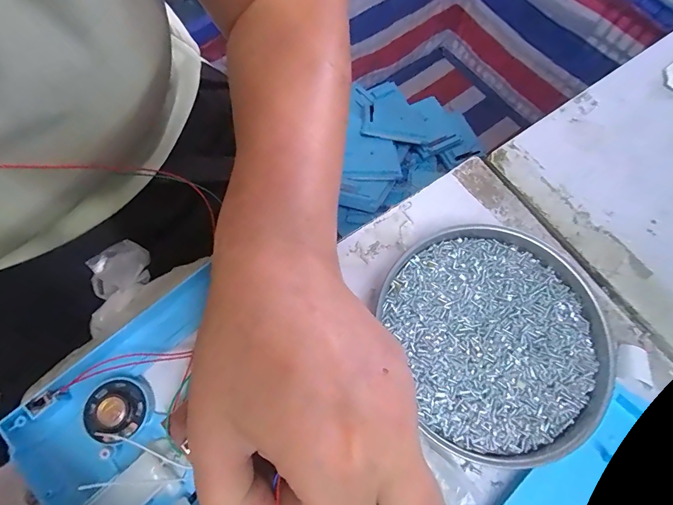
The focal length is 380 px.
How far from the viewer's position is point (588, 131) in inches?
11.77

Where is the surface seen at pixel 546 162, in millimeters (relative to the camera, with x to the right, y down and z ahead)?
(157, -68, 287)

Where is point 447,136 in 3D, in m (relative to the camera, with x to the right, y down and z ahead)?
(0.293, -0.305, 1.010)

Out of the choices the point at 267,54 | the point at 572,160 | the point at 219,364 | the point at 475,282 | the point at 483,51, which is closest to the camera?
the point at 219,364

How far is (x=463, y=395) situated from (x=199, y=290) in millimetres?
164

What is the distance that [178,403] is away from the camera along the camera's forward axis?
18.9cm

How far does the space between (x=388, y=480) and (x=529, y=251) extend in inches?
7.16

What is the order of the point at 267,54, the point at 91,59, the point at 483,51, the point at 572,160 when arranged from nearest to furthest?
the point at 91,59 → the point at 267,54 → the point at 572,160 → the point at 483,51

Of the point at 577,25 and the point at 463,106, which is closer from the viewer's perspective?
the point at 577,25

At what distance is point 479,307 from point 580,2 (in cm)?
90.7

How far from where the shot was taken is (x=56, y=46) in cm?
16.2

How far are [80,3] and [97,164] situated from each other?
0.080 metres

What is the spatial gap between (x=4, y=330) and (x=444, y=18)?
119.8cm

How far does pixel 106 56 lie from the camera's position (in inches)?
7.03

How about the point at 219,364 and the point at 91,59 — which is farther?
the point at 91,59

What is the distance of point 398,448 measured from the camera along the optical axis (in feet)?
0.427

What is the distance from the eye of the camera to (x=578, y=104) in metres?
0.308

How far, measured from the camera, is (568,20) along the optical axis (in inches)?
33.16

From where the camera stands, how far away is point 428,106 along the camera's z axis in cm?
106.0

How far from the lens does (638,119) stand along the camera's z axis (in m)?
0.303

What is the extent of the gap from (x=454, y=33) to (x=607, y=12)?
1.409ft

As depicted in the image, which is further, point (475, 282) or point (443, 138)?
point (443, 138)

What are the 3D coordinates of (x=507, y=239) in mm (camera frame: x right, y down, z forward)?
(113, -9, 253)
